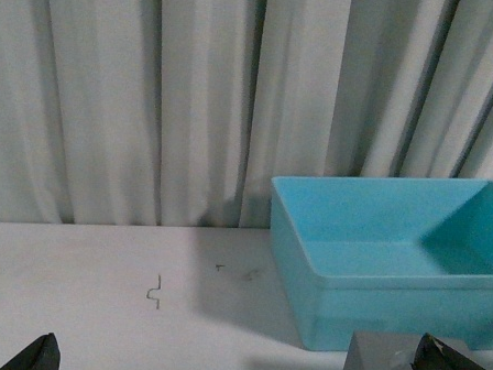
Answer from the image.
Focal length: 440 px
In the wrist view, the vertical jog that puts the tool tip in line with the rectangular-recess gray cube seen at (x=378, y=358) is 18 centimetres down.
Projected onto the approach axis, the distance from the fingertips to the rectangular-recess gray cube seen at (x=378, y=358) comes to 17 centimetres.
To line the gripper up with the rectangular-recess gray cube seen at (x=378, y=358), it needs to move 14 centimetres to the right.
